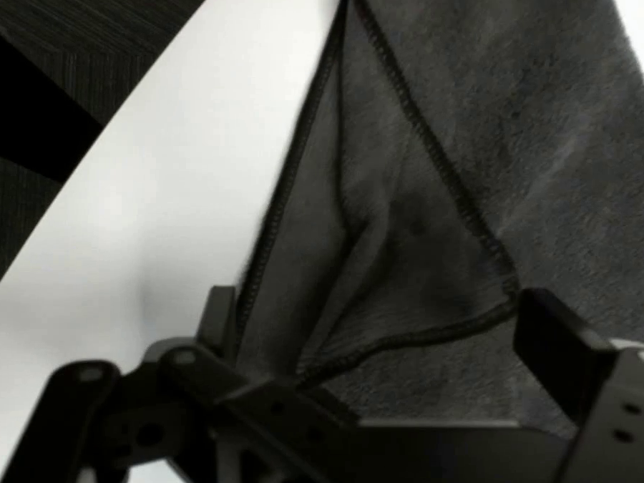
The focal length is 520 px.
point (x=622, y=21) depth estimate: 24 centimeters
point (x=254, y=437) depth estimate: 8 centimeters
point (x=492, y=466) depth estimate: 9 centimeters
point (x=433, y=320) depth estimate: 22 centimeters
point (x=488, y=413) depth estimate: 22 centimeters
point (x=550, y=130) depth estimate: 23 centimeters
